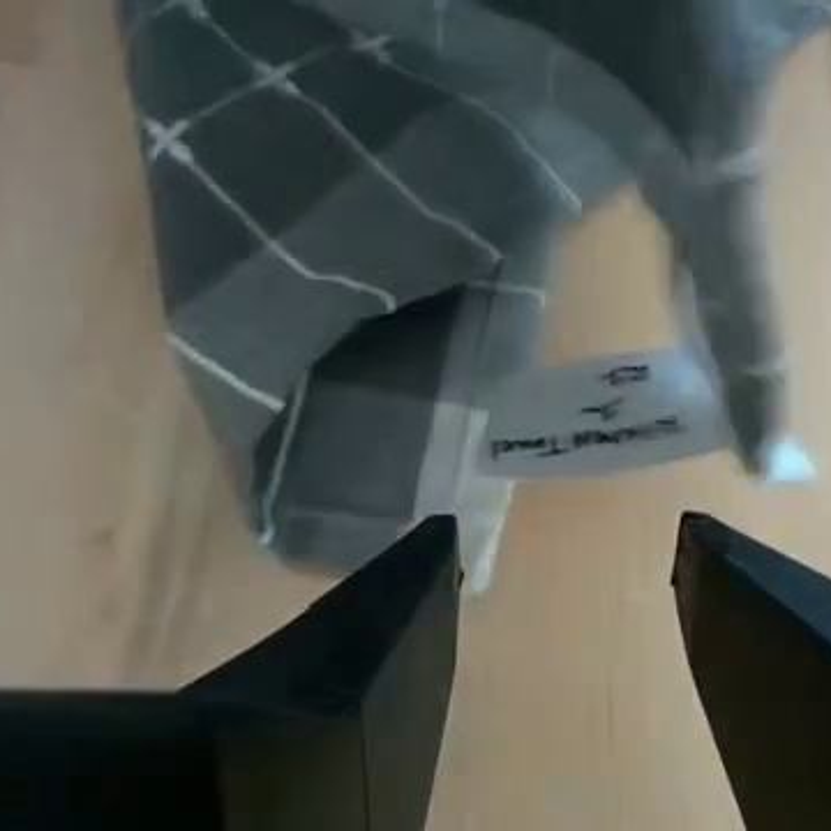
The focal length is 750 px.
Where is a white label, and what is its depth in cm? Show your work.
Location: (612, 414)
Edge pixels: (486, 435), (713, 397)
Apparent span = sqrt((713 - 486)^2 + (435 - 397)^2) = 230 px
Actual span: about 5.7 cm
Depth = focal length * actual span / apparent span = 750 * 5.7 / 230 = 18.6 cm
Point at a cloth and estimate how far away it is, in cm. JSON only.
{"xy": [442, 88], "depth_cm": 19.6}
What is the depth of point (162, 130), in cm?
18.2
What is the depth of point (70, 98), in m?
0.191
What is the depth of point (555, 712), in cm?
15.3
